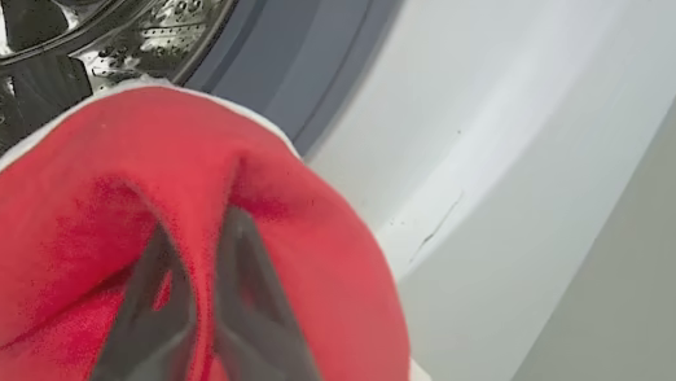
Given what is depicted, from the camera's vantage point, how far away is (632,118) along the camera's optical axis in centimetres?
29.9

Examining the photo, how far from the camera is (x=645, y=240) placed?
2.567 ft

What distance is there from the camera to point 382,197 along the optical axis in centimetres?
29.3

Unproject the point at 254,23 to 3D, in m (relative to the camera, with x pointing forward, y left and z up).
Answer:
(0.255, 0.034, 0.067)

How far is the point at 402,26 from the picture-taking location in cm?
23.3

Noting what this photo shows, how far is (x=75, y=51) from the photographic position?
1.768 feet

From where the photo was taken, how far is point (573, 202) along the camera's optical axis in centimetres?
32.8

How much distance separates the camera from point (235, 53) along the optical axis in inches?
10.50

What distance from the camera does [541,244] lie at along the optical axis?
0.343 m

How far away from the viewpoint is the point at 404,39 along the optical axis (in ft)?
0.779
